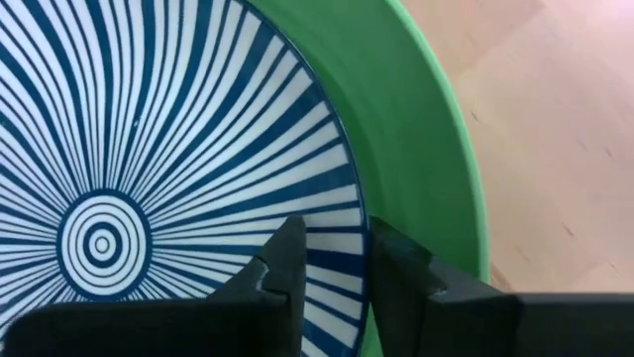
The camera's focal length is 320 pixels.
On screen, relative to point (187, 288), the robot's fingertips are higher.
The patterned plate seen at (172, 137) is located 7.3 centimetres from the end effector's fingertips.
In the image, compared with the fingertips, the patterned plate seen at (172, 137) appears higher.
